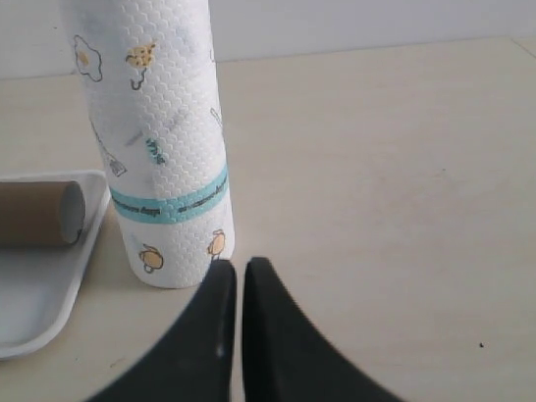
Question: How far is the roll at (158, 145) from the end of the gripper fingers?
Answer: 173 mm

